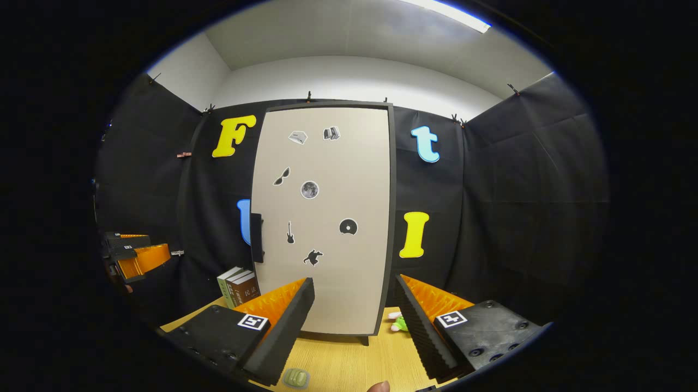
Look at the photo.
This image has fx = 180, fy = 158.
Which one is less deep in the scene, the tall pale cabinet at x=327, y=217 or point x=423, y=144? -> the tall pale cabinet at x=327, y=217
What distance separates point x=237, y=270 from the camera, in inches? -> ~21.3 in
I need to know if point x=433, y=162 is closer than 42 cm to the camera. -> nope
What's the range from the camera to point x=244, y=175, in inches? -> ~28.9 in
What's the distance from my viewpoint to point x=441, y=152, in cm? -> ~91.6 cm
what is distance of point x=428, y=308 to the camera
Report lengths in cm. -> ~8.4 cm
